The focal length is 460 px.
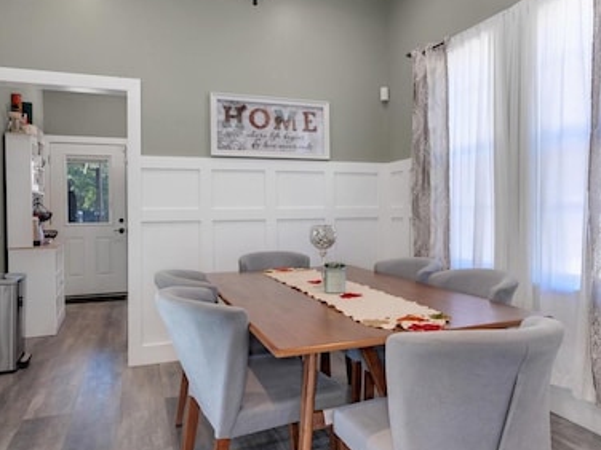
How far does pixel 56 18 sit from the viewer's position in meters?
3.31

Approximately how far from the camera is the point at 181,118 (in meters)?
3.59

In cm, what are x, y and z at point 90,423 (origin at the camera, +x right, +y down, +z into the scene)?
(-111, 105, 254)

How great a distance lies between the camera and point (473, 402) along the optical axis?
1.15m

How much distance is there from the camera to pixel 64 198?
19.8ft

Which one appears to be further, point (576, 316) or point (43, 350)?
point (43, 350)

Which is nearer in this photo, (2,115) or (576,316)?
(576,316)

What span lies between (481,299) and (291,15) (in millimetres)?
2921

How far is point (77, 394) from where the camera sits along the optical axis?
2.93m

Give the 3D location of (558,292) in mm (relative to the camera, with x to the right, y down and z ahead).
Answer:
(1376, 359, 2383)

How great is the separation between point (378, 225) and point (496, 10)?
1983 millimetres

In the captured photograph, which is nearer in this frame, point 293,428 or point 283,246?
point 293,428

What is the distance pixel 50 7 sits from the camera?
3.30m

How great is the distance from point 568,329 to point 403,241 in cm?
163

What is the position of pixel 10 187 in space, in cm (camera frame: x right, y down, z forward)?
(-269, -36, 444)

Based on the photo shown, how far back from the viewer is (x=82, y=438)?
7.82 feet

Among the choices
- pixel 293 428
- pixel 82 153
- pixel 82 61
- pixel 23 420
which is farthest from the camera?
pixel 82 153

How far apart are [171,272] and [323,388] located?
1144 mm

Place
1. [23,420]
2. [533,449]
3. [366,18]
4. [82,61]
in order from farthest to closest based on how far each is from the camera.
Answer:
1. [366,18]
2. [82,61]
3. [23,420]
4. [533,449]

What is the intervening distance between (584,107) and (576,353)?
1241 millimetres

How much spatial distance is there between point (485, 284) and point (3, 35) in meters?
3.45

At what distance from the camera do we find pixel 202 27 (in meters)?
3.62

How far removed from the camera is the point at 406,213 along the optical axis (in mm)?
3807
